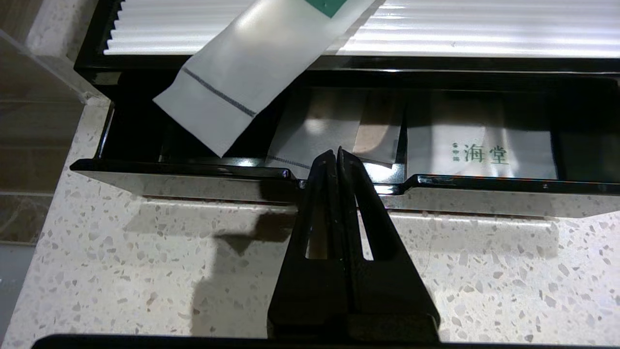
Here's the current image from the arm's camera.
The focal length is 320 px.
Tell me the distance between pixel [220, 173] and pixel [592, 130]. Give it in centimetres. Number only.
15.2
In terms of distance from the camera, by what margin does pixel [24, 55] exceed pixel [217, 32]? Give it in centimetres. Number only.
4.0
how far is pixel [245, 97] from pixel [562, 50] in real life
Give it in centimetres. Number only.
10.9
i need the depth for pixel [562, 50]
Give it in centimetres. Number only.
10.8
Camera distance of pixel [245, 97]? Give it in centimetres. Number only.
9.6
i need the depth for pixel [220, 173]
Give it in centimetres. Number only.
11.5
In terms of depth, which comes first from the camera: pixel [276, 62] or pixel [592, 130]?
pixel [276, 62]
